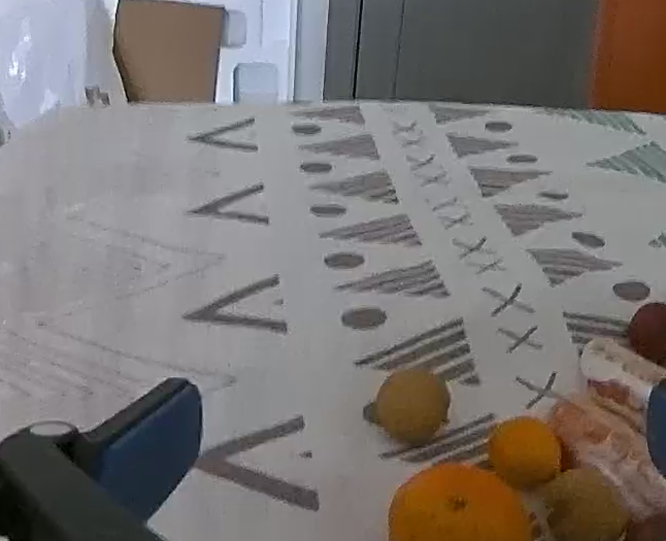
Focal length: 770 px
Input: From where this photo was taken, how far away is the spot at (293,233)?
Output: 37.3 cm
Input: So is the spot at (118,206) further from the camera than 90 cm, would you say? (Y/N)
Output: N
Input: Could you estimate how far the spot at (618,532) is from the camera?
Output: 21.9 cm
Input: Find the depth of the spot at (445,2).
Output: 163.3 cm
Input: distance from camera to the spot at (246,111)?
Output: 49.1 cm
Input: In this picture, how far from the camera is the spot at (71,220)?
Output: 37.7 cm
